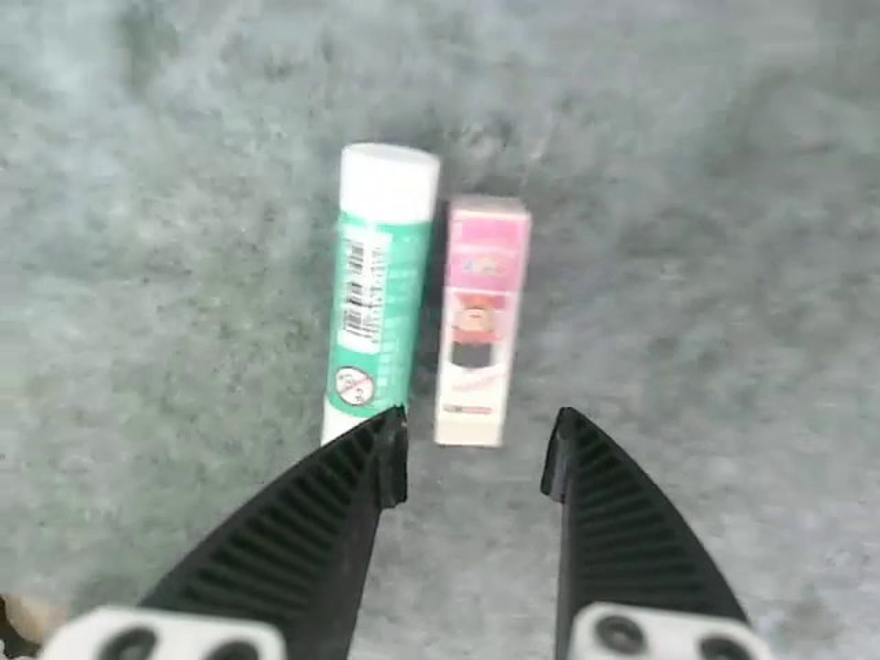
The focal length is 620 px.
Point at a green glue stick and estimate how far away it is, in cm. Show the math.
Location: (378, 344)
Opposite edges: (334, 291), (421, 297)
Size in pixels = sqrt((421 - 334)^2 + (297 - 291)^2) = 87 px
True size ≈ 2.0 cm
Depth = focal length * true size / size in pixels = 620 * 2.0 / 87 = 14.3 cm
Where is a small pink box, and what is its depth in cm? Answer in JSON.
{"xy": [479, 325], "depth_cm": 14.3}
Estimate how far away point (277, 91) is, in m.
0.142
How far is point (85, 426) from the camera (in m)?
0.179
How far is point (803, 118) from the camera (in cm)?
14.0
